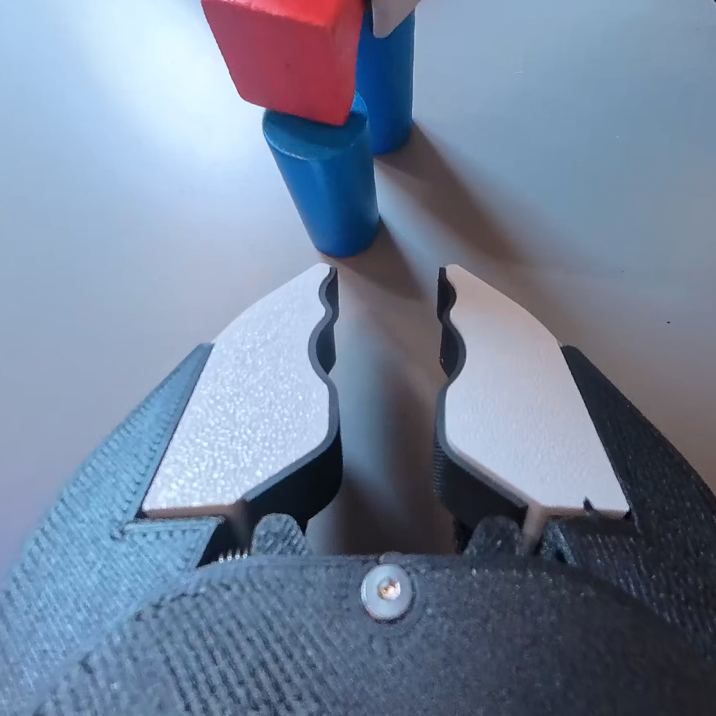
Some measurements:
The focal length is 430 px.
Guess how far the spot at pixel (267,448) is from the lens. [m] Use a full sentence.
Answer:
The spot at pixel (267,448) has a depth from the camera of 0.075 m.
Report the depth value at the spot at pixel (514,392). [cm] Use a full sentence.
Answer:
Seen from the camera, the spot at pixel (514,392) lies at a depth of 8.2 cm.
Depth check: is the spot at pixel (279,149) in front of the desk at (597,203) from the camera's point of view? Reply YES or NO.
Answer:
YES
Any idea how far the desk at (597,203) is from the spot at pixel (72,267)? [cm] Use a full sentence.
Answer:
The real-world distance between the desk at (597,203) and the spot at pixel (72,267) is approximately 21.5 cm.
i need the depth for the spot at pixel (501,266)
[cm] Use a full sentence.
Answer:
The spot at pixel (501,266) has a depth from the camera of 15.9 cm.
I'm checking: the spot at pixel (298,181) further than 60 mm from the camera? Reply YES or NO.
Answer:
YES
